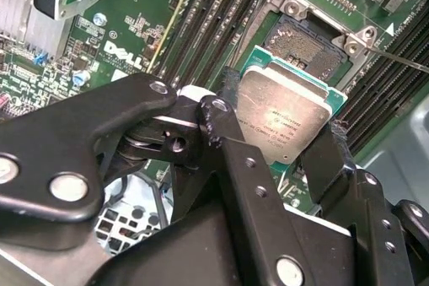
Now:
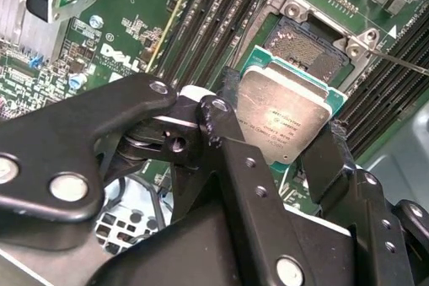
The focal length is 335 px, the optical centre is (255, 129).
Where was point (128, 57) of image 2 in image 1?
[131, 55]
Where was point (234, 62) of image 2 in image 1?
[235, 61]
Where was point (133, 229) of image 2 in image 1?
[135, 224]
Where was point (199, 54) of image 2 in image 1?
[200, 51]
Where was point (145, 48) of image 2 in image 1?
[147, 45]
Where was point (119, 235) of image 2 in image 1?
[121, 231]
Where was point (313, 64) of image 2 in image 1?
[312, 61]
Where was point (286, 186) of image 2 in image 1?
[286, 181]
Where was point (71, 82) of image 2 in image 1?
[74, 79]
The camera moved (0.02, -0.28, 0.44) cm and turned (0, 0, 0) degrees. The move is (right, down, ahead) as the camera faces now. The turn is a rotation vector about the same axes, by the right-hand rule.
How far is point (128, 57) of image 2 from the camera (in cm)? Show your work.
Match in image 1: (131, 55)
Lens distortion: small
With the camera's turn undone = (131, 55) rotated by (0, 0, 0) degrees = (131, 55)
Parallax in x = 131 - 128 = 3 px, too small to triangulate
Depth by eye ≈ 21.8 cm
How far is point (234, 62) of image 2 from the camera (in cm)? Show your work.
Match in image 1: (235, 61)
Lens distortion: small
With the camera's turn undone = (235, 61) rotated by (0, 0, 0) degrees = (235, 61)
Parallax in x = 235 - 234 = 1 px, too small to triangulate
Depth by eye ≈ 21.6 cm
